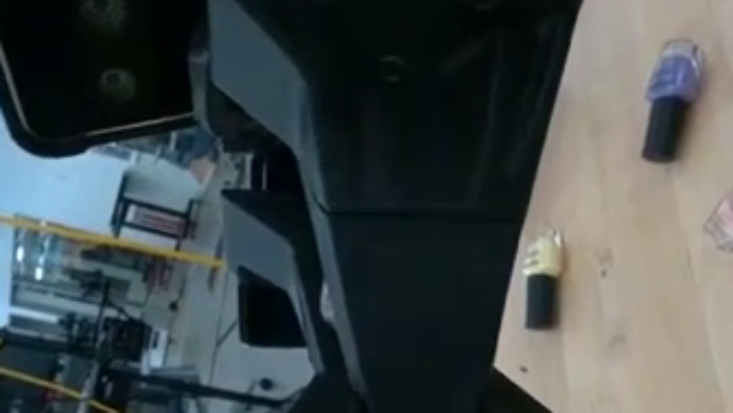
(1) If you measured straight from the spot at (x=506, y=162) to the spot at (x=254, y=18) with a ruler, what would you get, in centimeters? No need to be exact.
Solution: 4 cm
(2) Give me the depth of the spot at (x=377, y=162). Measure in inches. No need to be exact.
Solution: 4 in
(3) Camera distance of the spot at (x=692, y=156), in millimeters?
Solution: 356 mm
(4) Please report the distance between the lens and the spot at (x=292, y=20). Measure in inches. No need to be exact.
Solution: 4 in
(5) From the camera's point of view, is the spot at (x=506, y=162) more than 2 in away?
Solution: yes
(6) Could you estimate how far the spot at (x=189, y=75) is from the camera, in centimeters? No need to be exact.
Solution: 16 cm
